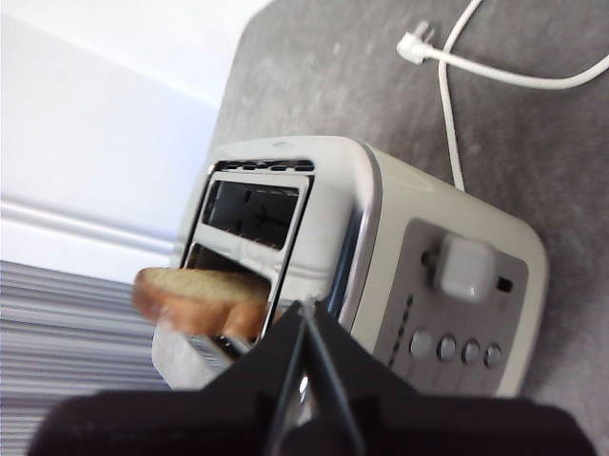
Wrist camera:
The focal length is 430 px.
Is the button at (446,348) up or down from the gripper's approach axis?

Down.

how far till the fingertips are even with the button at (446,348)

0.07 meters.

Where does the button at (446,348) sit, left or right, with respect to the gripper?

Right.

